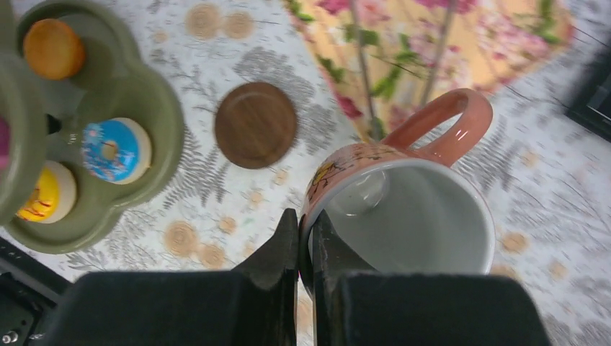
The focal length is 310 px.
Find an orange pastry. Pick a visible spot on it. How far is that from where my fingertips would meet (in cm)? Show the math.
Where the fingertips would meet: pixel (306, 214), depth ≈ 14.9 cm
Orange pastry: pixel (54, 50), depth ≈ 32.7 cm
Forward = object depth - fingertip depth = 32.7 - 14.9 = 17.8 cm
Right of the fingertips ≈ -26.9 cm
Down from the fingertips ≈ -15.2 cm
Straight-line distance = sqrt(forward^2 + right^2 + down^2) = sqrt(17.8^2 + (-26.9)^2 + (-15.2)^2) = 35.7 cm
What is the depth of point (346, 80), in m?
0.311
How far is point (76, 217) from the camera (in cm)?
34.6
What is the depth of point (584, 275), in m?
0.287
